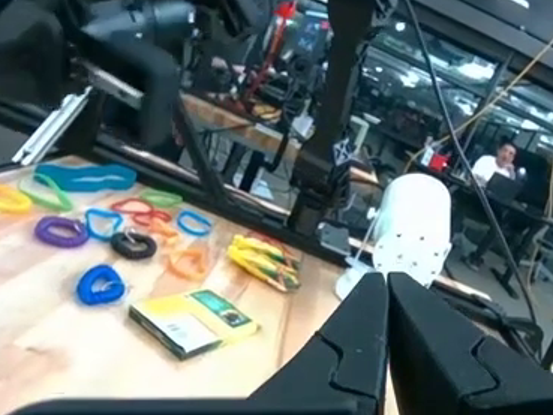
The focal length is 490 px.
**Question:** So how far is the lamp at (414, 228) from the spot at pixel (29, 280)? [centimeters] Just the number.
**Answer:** 41.8

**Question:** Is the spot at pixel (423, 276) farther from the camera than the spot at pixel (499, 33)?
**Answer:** No

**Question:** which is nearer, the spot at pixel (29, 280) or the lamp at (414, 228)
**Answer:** spot at pixel (29, 280)

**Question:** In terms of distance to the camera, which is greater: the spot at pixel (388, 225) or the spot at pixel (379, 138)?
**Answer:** spot at pixel (379, 138)

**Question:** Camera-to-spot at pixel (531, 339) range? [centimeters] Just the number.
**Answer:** 73.0

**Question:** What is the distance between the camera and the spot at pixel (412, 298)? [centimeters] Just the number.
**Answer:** 8.7

